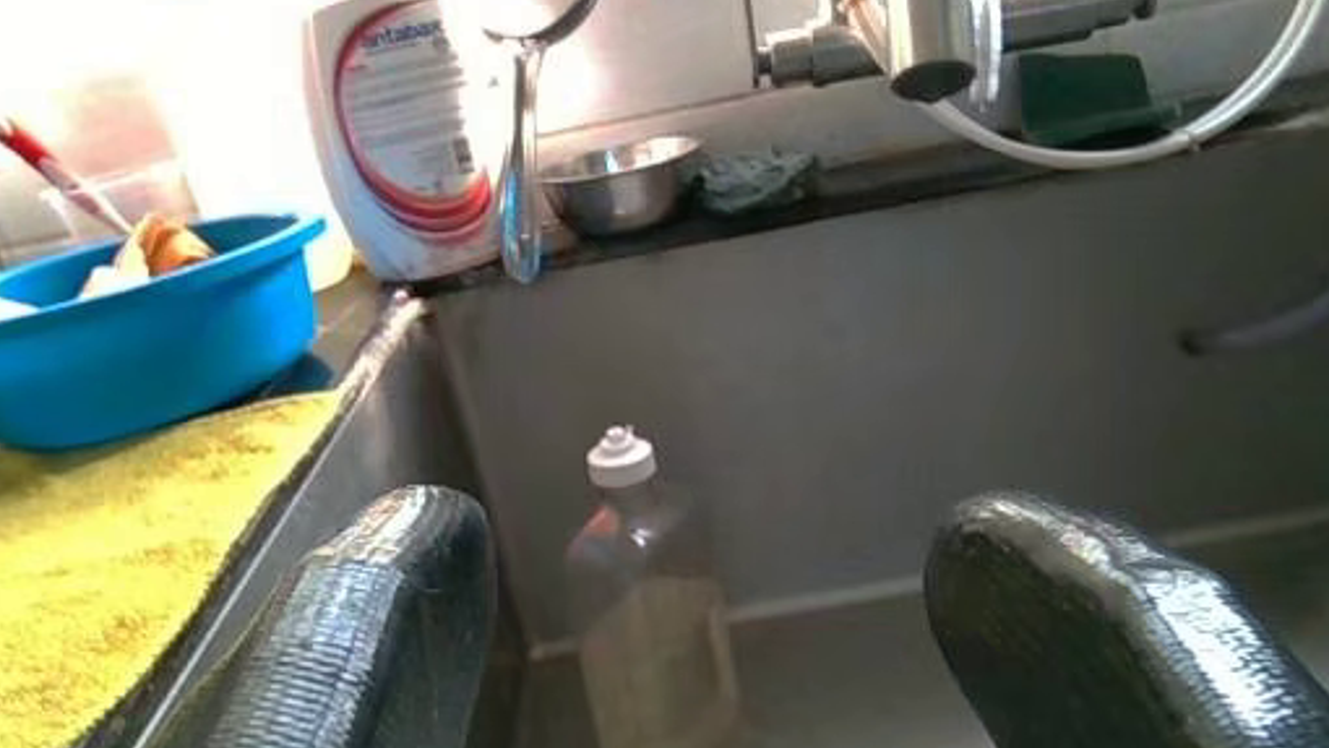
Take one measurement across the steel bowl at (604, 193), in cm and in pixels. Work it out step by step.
Real span ≈ 7.1 cm
Edges: (553, 207), (694, 171)
Apparent span = √((694 - 553)² + (207 - 171)²) = 146 px
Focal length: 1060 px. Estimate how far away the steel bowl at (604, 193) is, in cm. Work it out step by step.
Distance from the camera = focal length × real span / apparent span = 1060 × 7.1 / 146 = 51.5 cm
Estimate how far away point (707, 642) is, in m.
0.500
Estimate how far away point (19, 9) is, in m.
0.503
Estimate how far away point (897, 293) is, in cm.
52.7
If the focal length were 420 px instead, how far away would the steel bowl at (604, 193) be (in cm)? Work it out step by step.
Distance from the camera = focal length × real span / apparent span = 420 × 7.1 / 146 = 20.4 cm
